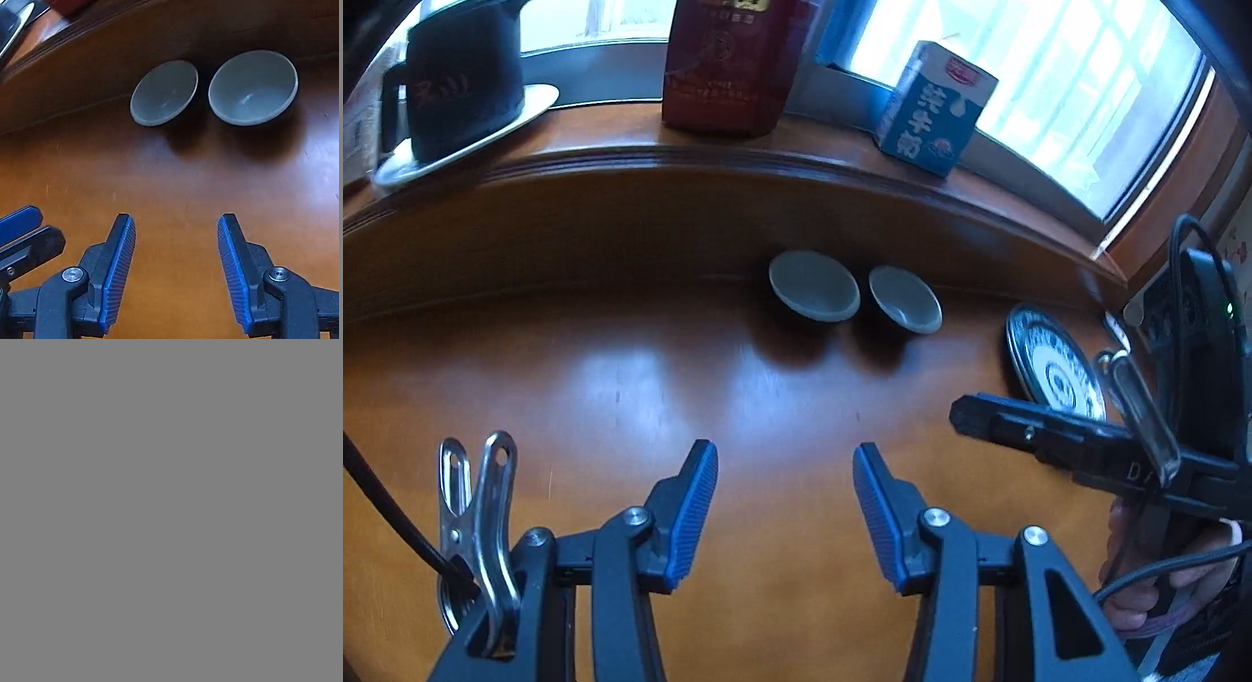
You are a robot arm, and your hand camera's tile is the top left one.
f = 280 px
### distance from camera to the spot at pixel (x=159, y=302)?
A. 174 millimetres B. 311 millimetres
A

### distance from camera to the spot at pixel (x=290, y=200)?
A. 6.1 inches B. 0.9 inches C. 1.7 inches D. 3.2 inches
A

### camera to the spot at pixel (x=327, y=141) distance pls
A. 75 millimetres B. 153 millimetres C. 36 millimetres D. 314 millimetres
B

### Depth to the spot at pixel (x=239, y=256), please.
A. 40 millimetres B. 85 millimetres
B

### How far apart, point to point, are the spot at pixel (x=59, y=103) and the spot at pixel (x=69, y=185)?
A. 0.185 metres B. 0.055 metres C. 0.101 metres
C

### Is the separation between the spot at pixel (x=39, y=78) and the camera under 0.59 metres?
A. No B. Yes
B

